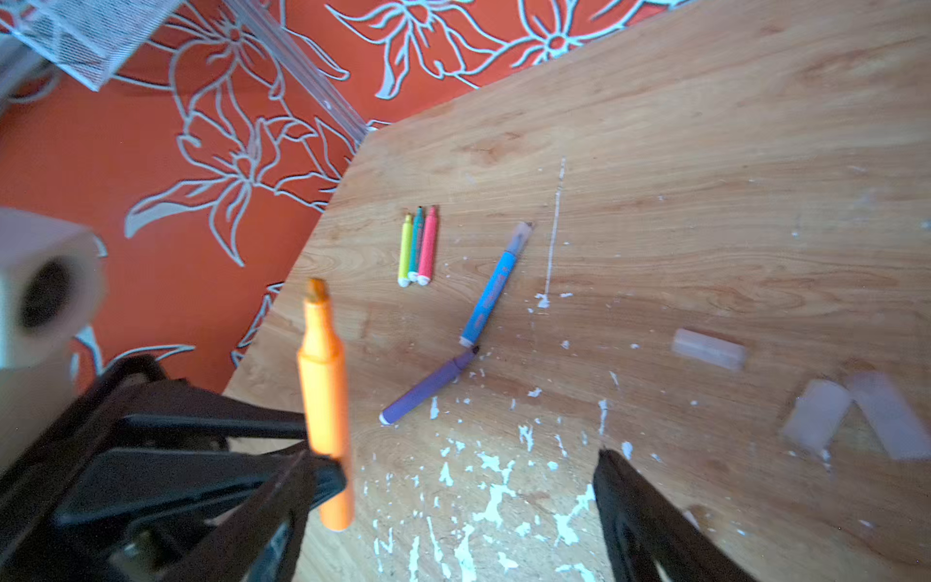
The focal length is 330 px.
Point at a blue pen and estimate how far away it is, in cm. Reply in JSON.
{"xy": [521, 233], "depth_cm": 34.1}
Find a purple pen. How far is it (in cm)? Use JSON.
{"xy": [428, 386], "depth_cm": 31.6}
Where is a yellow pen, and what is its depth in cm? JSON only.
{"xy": [409, 223], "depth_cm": 47.3}
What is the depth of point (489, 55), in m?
0.545
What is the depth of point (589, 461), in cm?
22.1
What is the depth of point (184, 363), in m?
0.586
